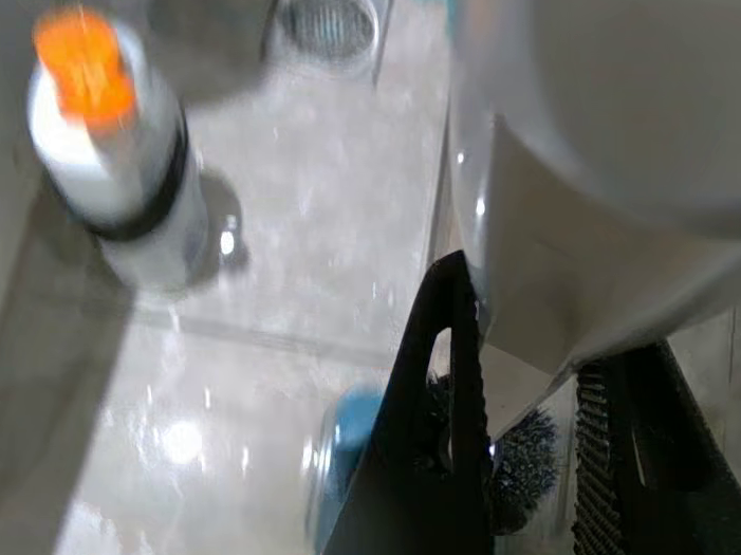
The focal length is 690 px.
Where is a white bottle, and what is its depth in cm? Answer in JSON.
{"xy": [105, 110], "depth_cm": 27.3}
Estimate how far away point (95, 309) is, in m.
0.509
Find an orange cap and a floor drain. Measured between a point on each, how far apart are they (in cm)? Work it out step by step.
Orange cap: at (77, 47), depth: about 27.8 cm
Floor drain: at (326, 18), depth: about 61.2 cm
Difference across the image: about 15.7 cm
Depth difference = 61.2 - 27.8 = 33.4 cm
Total distance = sqrt(difference across the image^2 + depth difference^2) = sqrt(15.7^2 + 33.4^2) = 36.9 cm
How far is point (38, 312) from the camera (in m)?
0.498
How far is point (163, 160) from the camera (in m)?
0.358
